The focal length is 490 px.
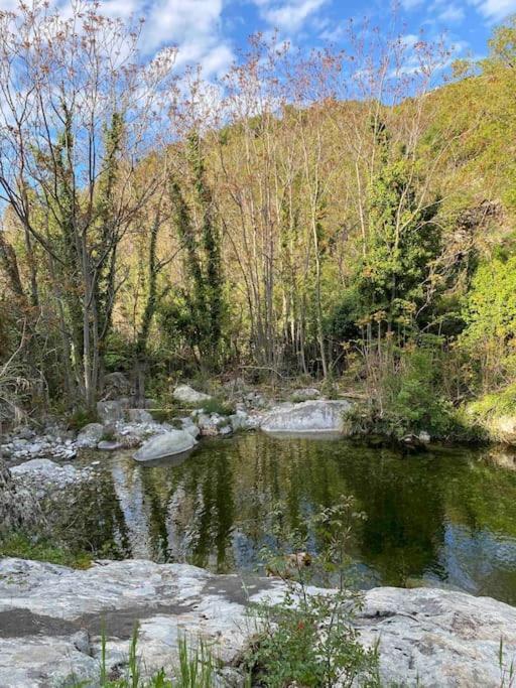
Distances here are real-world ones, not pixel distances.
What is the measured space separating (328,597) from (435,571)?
3.85 meters

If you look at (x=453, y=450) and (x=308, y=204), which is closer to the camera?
(x=453, y=450)

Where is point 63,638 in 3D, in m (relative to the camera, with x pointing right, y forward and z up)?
(-0.99, 2.49, -1.50)

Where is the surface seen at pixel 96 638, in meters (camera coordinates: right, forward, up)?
(-0.85, 2.57, -1.55)

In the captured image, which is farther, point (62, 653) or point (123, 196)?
point (123, 196)

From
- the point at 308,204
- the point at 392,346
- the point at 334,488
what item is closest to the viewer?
the point at 334,488

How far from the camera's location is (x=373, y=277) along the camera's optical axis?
14906mm

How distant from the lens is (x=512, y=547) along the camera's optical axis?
6.27m

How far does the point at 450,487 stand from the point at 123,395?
1099 centimetres

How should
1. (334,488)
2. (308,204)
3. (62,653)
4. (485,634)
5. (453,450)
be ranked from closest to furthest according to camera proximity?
(62,653) → (485,634) → (334,488) → (453,450) → (308,204)

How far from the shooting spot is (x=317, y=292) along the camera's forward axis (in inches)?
694

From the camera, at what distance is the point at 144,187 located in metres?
15.9

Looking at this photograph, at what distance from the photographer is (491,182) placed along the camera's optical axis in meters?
15.9

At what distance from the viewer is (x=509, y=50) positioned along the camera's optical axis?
14.7m

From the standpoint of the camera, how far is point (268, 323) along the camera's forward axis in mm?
19062

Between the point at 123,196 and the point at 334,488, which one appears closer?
the point at 334,488

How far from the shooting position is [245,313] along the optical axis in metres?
21.5

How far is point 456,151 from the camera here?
16828 mm

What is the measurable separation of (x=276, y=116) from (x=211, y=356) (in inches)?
362

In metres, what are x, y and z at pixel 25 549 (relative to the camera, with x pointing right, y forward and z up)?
(-2.42, 5.08, -2.14)

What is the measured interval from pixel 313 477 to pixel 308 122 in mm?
13405

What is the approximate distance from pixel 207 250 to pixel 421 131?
8.39 m

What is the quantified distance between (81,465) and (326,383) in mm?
8090
